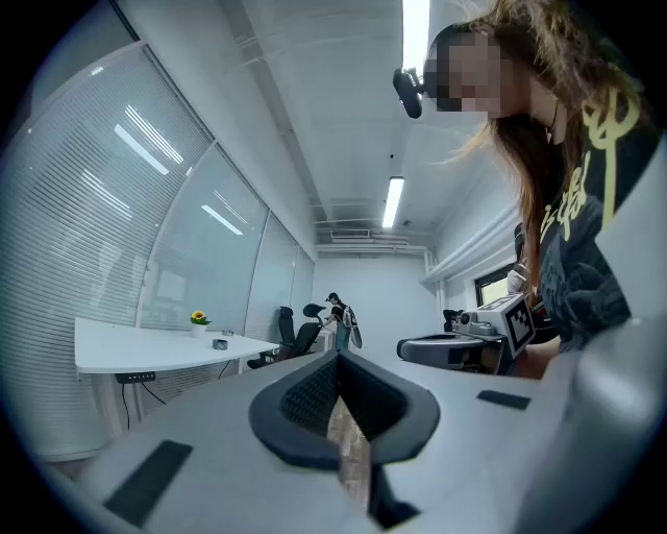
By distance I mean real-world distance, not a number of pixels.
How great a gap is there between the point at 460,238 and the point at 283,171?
133.07 inches

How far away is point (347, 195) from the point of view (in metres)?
3.066

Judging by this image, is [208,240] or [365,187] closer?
[208,240]

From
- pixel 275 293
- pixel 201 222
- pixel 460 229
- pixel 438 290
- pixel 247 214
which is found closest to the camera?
pixel 201 222

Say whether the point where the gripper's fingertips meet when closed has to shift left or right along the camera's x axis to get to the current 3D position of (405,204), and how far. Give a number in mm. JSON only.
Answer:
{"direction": "right", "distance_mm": 1436}

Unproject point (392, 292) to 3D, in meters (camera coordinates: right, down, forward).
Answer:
(1.376, 0.578, 3.685)

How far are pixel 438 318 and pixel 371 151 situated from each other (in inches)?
140.22

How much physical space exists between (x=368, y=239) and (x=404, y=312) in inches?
76.80

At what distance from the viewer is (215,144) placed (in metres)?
0.966

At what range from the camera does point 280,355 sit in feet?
4.772

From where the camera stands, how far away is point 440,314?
9.943ft

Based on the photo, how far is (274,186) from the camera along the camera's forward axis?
2.016m

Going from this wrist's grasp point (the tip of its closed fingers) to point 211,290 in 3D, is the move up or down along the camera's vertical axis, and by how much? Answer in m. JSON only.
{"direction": "down", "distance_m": 0.133}

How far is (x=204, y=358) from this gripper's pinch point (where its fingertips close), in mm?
811

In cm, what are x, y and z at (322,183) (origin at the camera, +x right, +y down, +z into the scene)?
(-24.9, -159.4, 268.8)

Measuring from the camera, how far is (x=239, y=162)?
4.245ft

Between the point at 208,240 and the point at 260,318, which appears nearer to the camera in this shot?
the point at 208,240

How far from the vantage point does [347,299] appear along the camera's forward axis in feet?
12.387

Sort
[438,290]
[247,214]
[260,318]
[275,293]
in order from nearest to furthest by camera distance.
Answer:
[247,214] → [260,318] → [275,293] → [438,290]

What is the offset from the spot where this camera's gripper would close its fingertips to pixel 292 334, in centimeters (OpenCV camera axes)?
(-69.2, 97.2, 219.9)

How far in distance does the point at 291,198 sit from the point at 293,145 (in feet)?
2.968

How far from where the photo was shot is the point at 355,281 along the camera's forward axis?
12.793ft

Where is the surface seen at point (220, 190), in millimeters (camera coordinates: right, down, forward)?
(-1059, -722, 1159)

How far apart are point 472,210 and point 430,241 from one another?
1580 mm

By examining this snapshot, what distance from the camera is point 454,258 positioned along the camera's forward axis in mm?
2185

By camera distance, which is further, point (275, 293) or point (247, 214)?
point (275, 293)

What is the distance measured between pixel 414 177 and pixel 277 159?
2237mm
